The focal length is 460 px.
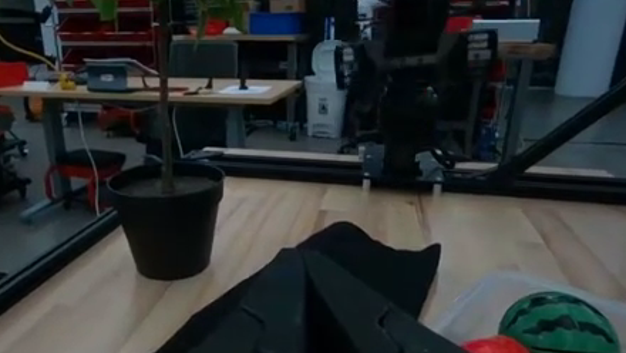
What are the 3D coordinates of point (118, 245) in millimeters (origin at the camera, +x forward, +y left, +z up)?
(537, 238, -84)

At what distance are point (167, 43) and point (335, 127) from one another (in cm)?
398.5

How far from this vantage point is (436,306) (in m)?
0.440

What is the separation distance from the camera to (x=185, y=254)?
46.3cm

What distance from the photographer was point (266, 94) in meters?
2.481

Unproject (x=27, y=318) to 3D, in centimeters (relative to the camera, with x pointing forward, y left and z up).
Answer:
(38.5, 26.0, -12.9)

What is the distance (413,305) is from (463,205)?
0.322 m

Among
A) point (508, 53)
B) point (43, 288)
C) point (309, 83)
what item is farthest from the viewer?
point (309, 83)

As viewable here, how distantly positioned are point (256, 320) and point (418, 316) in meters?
0.374

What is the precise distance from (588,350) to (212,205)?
0.333 metres

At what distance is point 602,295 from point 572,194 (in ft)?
0.971

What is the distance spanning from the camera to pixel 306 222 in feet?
2.035

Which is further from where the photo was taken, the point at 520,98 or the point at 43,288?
the point at 520,98

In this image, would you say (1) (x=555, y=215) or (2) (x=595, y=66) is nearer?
(1) (x=555, y=215)

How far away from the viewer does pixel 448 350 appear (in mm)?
64

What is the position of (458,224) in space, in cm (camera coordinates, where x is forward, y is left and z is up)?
(63.5, -19.1, -6.4)

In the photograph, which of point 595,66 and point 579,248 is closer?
point 579,248

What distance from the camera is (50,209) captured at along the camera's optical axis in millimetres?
2885

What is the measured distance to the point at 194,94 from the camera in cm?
244.6

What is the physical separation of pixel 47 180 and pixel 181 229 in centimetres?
304.5

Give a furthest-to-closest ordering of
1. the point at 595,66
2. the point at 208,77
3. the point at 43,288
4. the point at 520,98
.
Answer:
the point at 595,66, the point at 208,77, the point at 520,98, the point at 43,288

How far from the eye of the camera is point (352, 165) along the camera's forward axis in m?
0.811

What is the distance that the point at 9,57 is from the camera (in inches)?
114.49
